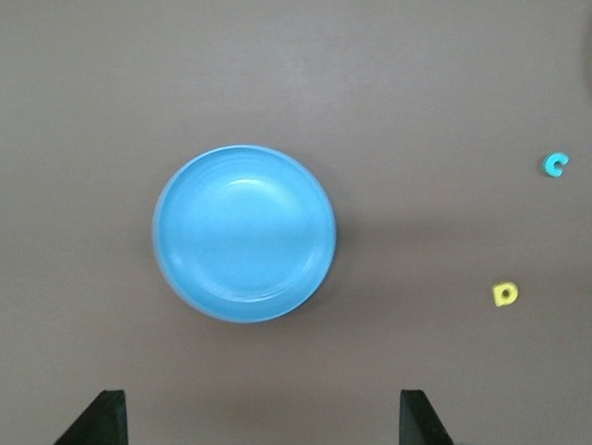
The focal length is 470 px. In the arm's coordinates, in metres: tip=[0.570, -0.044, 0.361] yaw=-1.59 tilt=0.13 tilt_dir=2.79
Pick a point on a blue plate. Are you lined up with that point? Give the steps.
Blue plate: pixel (243, 226)
Going straight down, the gripper lands at: (298, 212)
Offset right in the image ~ -0.062 m
Offset up in the image ~ -0.015 m
Image right, in the arm's axes = (cos(yaw), sin(yaw)) = (cos(-1.59), sin(-1.59)) = (-0.019, -1.000)
Image up, in the arm's axes = (-sin(yaw), cos(yaw)) = (1.000, -0.019)
Move = offset right * image right + offset up * image up = -0.062 * (-0.019, -1.000) + (-0.015) * (1.000, -0.019) = (-0.014, 0.062) m
New position = tip + move = (0.570, -0.044) + (-0.014, 0.062) = (0.556, 0.018) m
Length of the move = sqrt((-0.014)**2 + 0.062**2) = 0.064 m
Lined up (within 0.02 m)? 0.064 >= 0.02, so no
